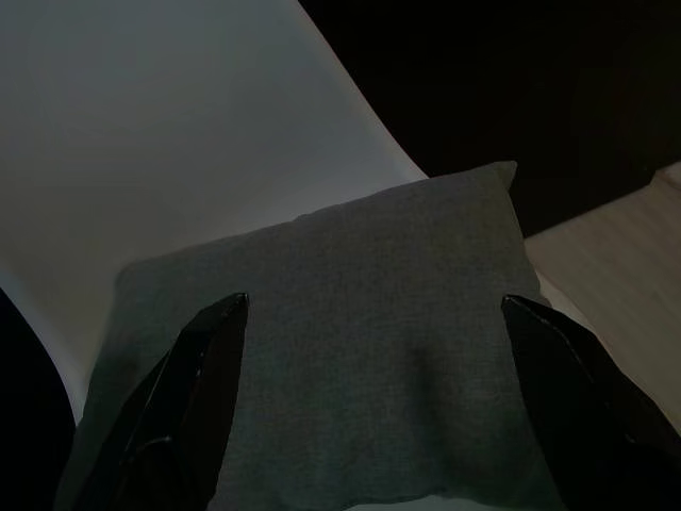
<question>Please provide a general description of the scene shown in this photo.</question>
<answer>The dimly lit photo shows a grey-green fabric cushion resting against a smooth, pale, curved surface that resembles a seat. Two dark gripper fingers extend into view from the lower left and lower right. The upper right background is very dark, with a light beige surface visible at the right edge.</answer>
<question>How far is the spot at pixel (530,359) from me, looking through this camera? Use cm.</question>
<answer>~10 cm.</answer>
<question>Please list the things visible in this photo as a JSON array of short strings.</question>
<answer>["grey-green cushion", "smooth pale curved surface", "two dark gripper fingers", "light beige surface", "dark background area"]</answer>
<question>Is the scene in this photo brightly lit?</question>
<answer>No, the scene is dimly lit.</answer>
